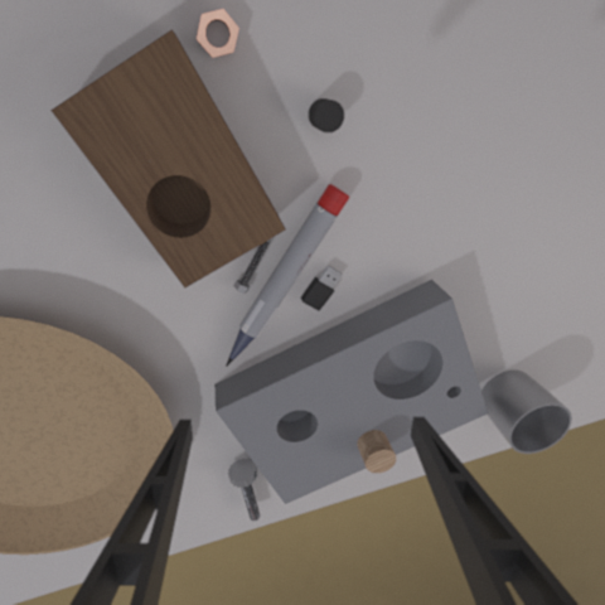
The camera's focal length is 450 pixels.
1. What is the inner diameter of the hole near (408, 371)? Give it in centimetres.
5.2 centimetres.
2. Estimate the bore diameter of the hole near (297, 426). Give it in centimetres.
3.1 centimetres.
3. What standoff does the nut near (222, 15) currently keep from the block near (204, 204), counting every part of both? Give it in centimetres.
0.8 centimetres.
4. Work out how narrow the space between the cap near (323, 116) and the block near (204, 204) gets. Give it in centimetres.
4.2 centimetres.
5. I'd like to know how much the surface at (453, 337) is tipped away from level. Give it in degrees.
0°.
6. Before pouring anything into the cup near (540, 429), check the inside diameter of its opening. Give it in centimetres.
4.7 centimetres.
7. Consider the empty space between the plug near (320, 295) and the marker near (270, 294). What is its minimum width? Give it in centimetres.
1.3 centimetres.
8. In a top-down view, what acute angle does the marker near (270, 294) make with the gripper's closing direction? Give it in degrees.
58°.
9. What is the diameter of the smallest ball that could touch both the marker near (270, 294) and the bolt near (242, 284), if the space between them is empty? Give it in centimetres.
0.7 centimetres.
